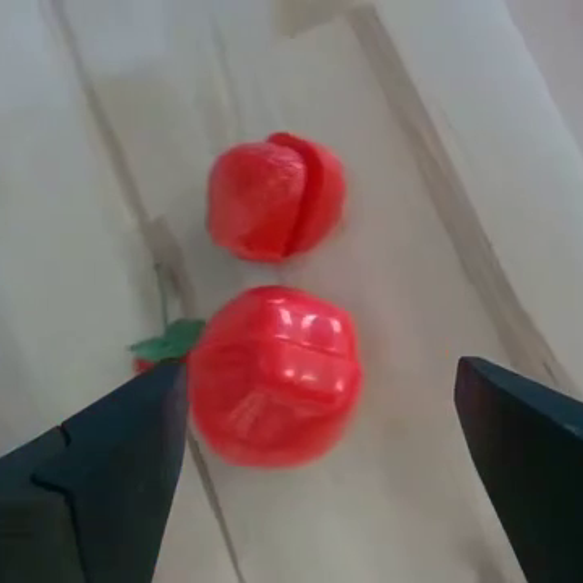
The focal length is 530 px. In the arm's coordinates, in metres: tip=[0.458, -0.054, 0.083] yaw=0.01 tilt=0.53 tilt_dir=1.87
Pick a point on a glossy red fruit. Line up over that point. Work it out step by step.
Glossy red fruit: at (274, 357)
Going straight down, the gripper lands at: (348, 376)
Gap right in the picture ≈ -0.020 m
Gap up in the picture ≈ 0.005 m
Picture right, in the arm's axes = (cos(yaw), sin(yaw)) = (cos(0.01), sin(0.01)) = (1.000, 0.010)
Picture up, in the arm's axes = (-sin(yaw), cos(yaw)) = (-0.010, 1.000)
Move = gap right * picture right + gap up * picture up = -0.020 * (1.000, 0.010) + 0.005 * (-0.010, 1.000) = (-0.020, 0.005) m
New position = tip + move = (0.458, -0.054) + (-0.020, 0.005) = (0.438, -0.049) m
Distance to move = sqrt((-0.020)^2 + 0.005^2) = 0.021 m
Already lined up (within 0.02 m)? 0.021 >= 0.02, so no
